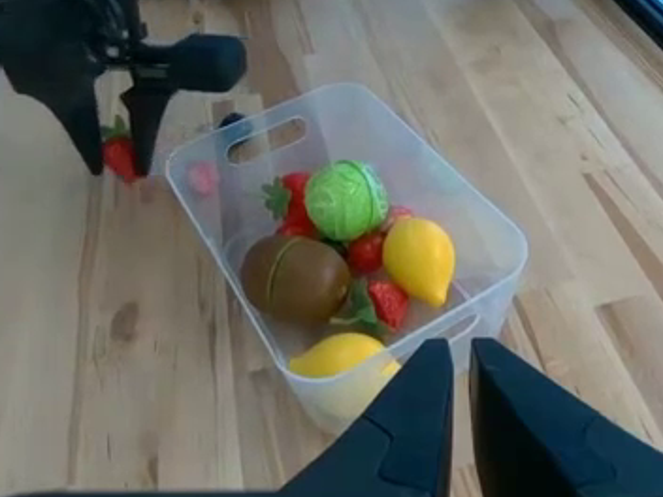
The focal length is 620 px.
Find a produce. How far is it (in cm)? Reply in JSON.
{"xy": [292, 270], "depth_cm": 35.4}
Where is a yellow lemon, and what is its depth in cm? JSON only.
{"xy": [419, 247], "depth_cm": 33.0}
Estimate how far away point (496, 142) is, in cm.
48.9
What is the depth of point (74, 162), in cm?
49.6
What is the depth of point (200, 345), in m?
0.380
